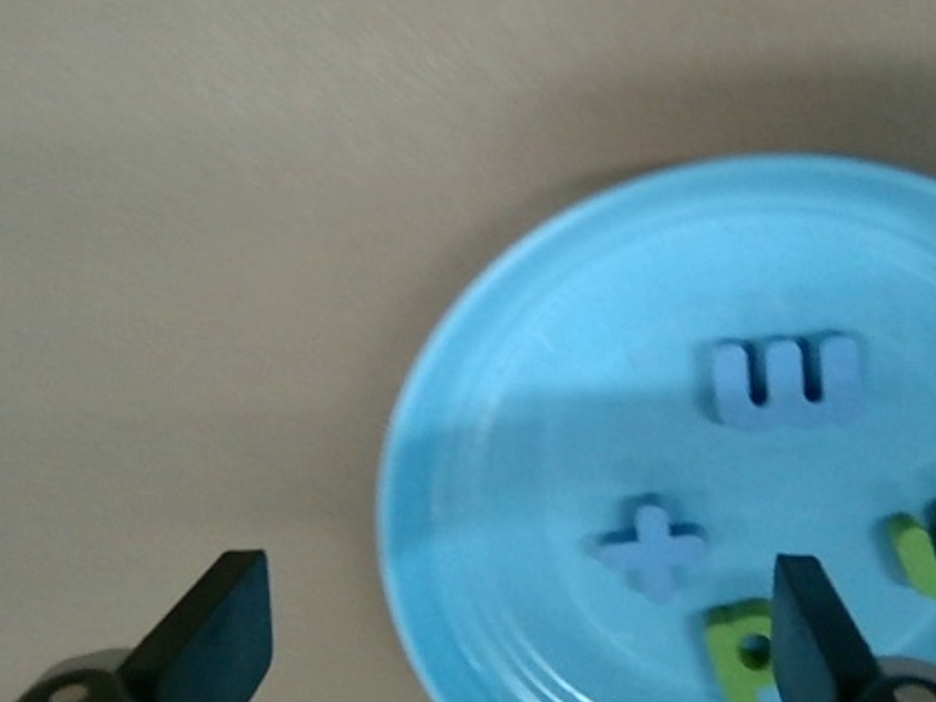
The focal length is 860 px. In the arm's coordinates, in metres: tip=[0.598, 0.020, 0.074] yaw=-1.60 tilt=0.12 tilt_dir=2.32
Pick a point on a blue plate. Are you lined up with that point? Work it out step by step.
Blue plate: at (559, 407)
Where the gripper would land: (560, 455)
Gap right in the image ≈ 0.000 m
Gap up in the image ≈ 0.014 m
Image right, in the arm's axes = (cos(yaw), sin(yaw)) = (cos(-1.60), sin(-1.60)) = (-0.029, -1.000)
Image up, in the arm's axes = (-sin(yaw), cos(yaw)) = (1.000, -0.029)
Move = gap right × image right + gap up × image up = 0.000 × (-0.029, -1.000) + 0.014 × (1.000, -0.029) = (0.014, 0.000) m
New position = tip + move = (0.598, 0.020) + (0.014, 0.000) = (0.612, 0.020) m
Distance to move = √(0.014² + 0.000²) = 0.014 m
Lined up (within 0.02 m)? 0.014 < 0.02, so yes
